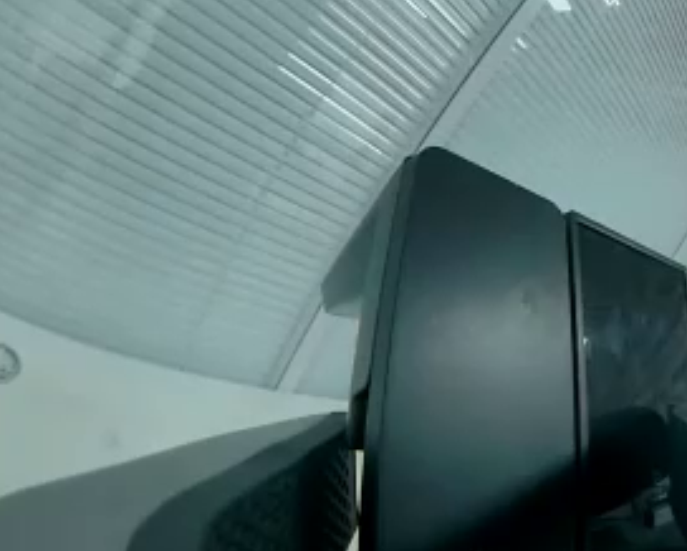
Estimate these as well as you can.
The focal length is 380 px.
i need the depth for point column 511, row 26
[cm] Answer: 49.9 cm
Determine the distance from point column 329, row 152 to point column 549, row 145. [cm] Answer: 44.4 cm
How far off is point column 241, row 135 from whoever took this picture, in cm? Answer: 54.6 cm
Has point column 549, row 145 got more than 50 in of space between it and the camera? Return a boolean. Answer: False
